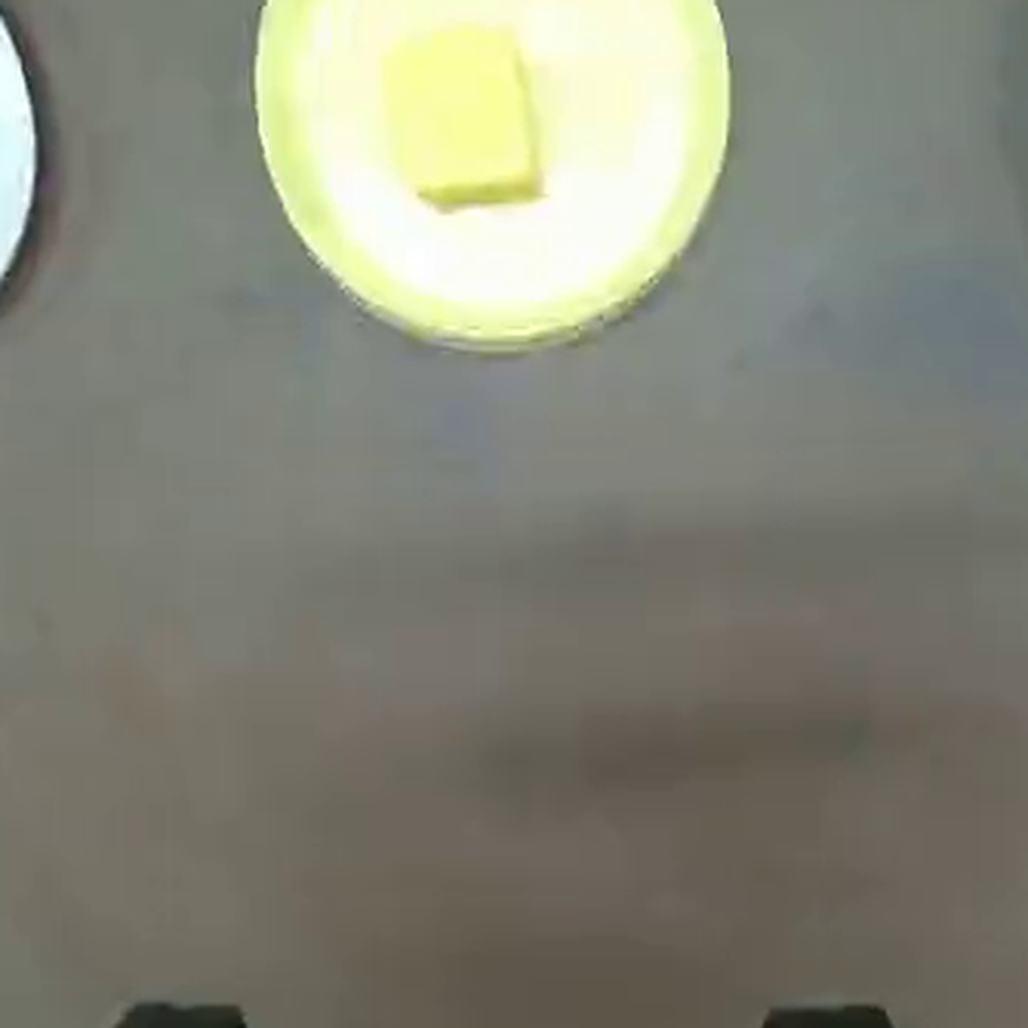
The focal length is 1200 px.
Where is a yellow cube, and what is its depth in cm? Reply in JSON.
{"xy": [460, 100], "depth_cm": 42.9}
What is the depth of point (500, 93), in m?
0.429
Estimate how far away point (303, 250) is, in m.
0.493
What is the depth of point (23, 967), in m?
0.573
